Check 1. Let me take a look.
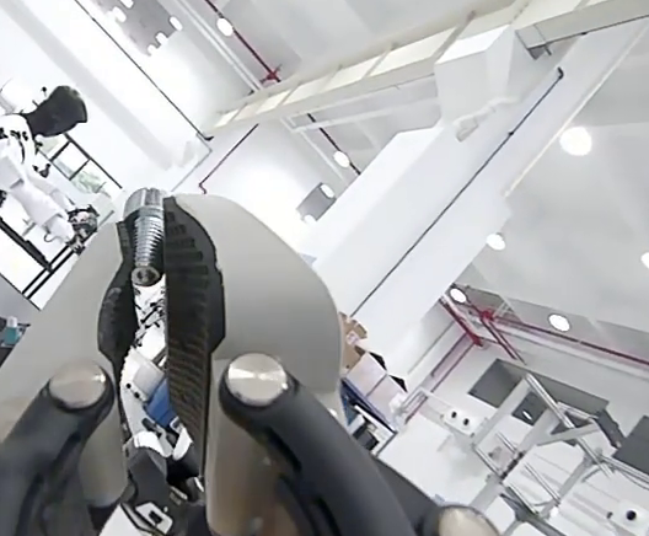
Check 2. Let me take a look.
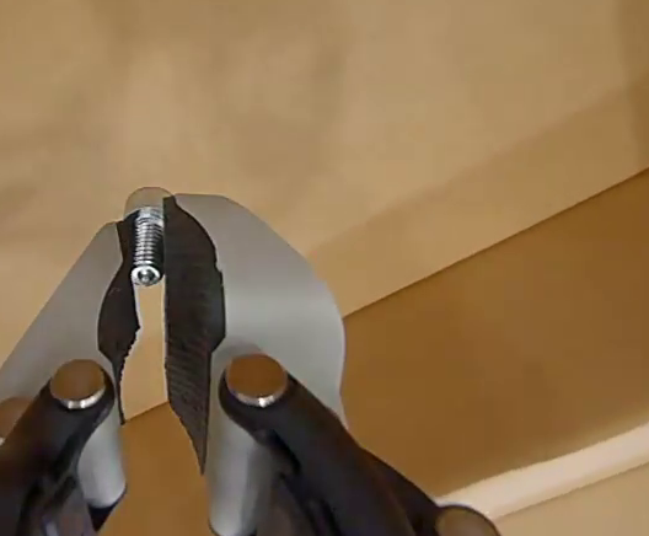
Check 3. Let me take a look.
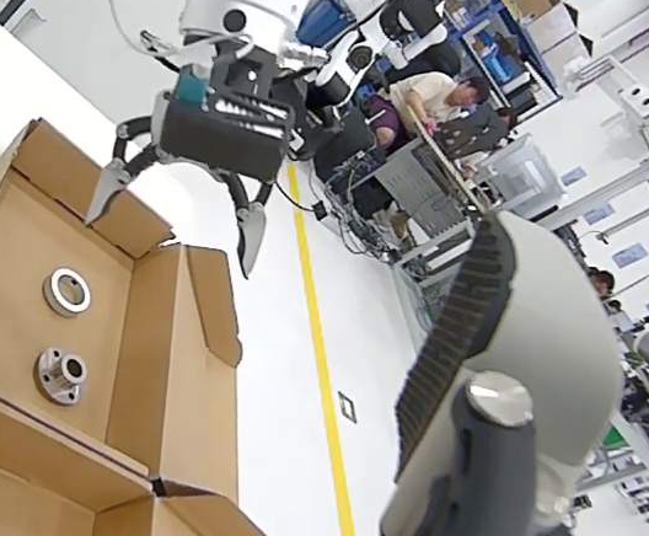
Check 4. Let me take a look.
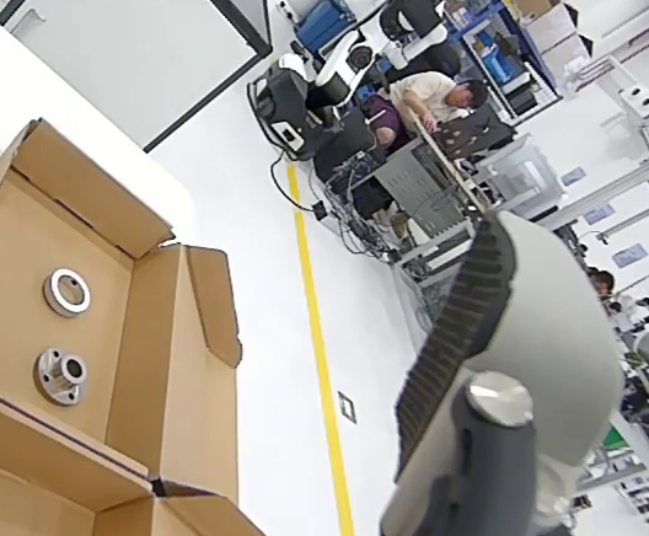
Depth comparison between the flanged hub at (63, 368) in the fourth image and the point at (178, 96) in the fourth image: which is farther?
The point at (178, 96) in the fourth image
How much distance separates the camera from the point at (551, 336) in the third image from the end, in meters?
0.19 m
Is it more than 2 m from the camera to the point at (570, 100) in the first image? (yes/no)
Yes
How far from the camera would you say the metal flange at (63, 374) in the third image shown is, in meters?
0.50 m
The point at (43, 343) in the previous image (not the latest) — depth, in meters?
0.52 m
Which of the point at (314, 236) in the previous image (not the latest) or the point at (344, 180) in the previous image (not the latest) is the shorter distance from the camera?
The point at (314, 236) in the previous image (not the latest)
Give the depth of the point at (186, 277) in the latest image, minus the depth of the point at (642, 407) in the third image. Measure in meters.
-3.66 m
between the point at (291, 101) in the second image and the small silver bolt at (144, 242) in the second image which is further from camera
The point at (291, 101) in the second image
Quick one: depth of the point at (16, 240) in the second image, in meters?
0.15 m
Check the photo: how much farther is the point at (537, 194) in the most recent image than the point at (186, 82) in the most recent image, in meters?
3.82 m
